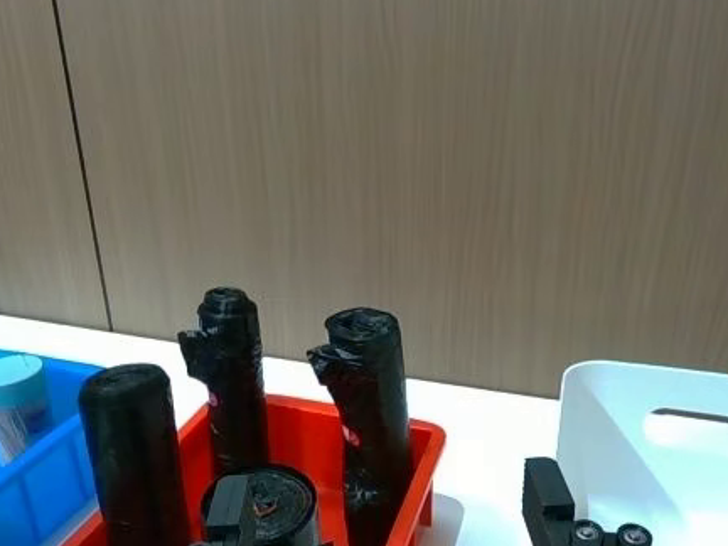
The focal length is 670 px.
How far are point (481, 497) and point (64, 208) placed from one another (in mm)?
529

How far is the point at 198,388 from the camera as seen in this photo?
0.65 metres

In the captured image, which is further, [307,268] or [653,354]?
[307,268]

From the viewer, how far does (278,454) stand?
19.68 inches

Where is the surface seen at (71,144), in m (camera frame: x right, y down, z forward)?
(-0.303, -0.134, 0.691)

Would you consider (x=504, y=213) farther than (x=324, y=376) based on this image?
Yes

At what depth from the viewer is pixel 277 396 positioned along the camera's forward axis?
1.628 feet

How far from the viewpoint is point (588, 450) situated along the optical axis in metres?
0.46

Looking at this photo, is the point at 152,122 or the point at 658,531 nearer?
the point at 658,531

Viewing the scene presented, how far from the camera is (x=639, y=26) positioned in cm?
49.6

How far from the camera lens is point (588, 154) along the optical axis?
539 mm

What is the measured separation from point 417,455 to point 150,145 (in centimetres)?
41.1

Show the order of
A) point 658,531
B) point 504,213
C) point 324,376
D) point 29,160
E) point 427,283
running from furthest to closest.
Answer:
point 29,160 > point 427,283 > point 504,213 > point 658,531 > point 324,376

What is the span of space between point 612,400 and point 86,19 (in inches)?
22.72

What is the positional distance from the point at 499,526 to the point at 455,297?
0.723 ft

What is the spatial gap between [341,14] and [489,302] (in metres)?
0.28

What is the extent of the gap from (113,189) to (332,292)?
0.842 ft

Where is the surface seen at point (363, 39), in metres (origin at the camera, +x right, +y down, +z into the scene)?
(-0.001, -0.198, 0.563)

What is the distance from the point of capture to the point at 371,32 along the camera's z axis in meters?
0.56

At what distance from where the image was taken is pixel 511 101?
0.54 metres

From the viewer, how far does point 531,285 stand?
1.949 ft

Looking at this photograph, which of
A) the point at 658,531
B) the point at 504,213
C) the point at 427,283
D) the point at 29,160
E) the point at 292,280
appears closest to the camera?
the point at 658,531

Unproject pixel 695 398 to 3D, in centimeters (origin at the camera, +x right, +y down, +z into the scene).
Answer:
(21.9, 8.3, 43.4)
